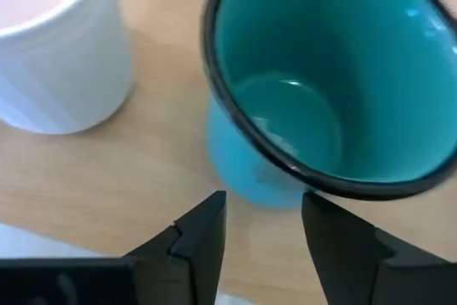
**Question:** From the fingertips, how would one move along the gripper's axes to arrive at the teal mug at pixel <344, 77>, in inches? A rough figure will do. Use signs: + is right and up and forward.
**Answer:** [+2, +2, +2]

**Question:** Is the pointing axis of your fingers within 2 inches of the white mug at pixel <49, 63>?
**Answer:** no

**Question:** Estimate the camera's range to the white mug at pixel <49, 63>. I need it in inches. A rough figure will do.
**Answer:** 4

